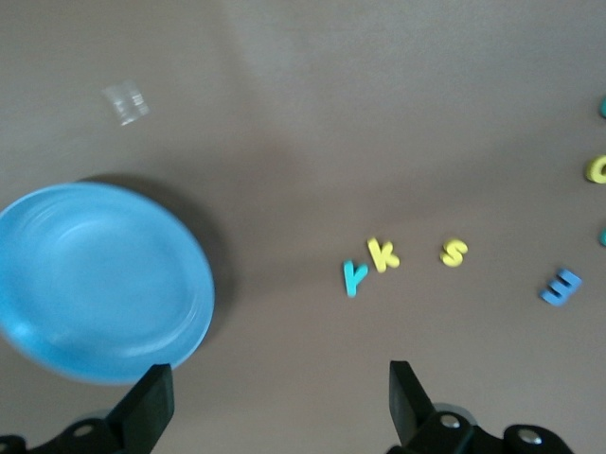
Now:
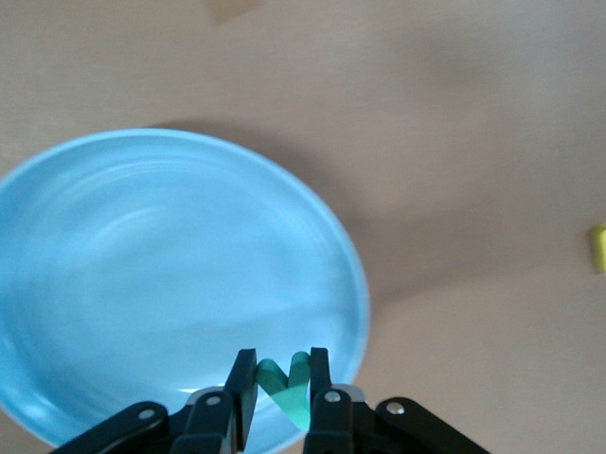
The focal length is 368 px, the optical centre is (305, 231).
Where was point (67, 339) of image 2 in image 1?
[45, 299]
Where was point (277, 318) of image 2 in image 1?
[169, 289]
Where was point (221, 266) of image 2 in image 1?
[132, 257]
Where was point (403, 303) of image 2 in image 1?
[249, 282]
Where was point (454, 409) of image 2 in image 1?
[294, 352]
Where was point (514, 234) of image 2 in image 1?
[313, 240]
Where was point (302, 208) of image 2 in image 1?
[171, 225]
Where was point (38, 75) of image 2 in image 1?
[23, 152]
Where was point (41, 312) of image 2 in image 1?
[28, 283]
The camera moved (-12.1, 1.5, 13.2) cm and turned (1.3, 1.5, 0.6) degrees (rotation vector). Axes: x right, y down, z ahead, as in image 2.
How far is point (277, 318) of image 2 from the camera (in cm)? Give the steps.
Same point in image 1: (169, 289)
Lens distortion: small
Corrected for the turn = (169, 289) rotated by (-1.3, -1.5, -0.6) degrees = (158, 300)
Disparity in x = 158 - 277 = -119 px
Pixels from centre = 158 - 305 = -147 px
Depth = (focal length * move right - pixels from centre * move ahead) / disparity = (368 * (-12.1) - (-147) * 13.2) / (-119) = (-4452.8 - (-1940.4)) / (-119) = -2512.4 / (-119) = 21.1 cm
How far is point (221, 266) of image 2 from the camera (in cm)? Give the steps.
Same point in image 1: (132, 257)
Lens distortion: small
Corrected for the turn = (132, 257) rotated by (-1.3, -1.5, -0.6) degrees = (120, 268)
Disparity in x = 120 - 221 = -101 px
Pixels from centre = 120 - 305 = -185 px
Depth = (focal length * move right - pixels from centre * move ahead) / disparity = (368 * (-12.1) - (-185) * 13.2) / (-101) = (-4452.8 - (-2442)) / (-101) = -2010.8 / (-101) = 19.9 cm
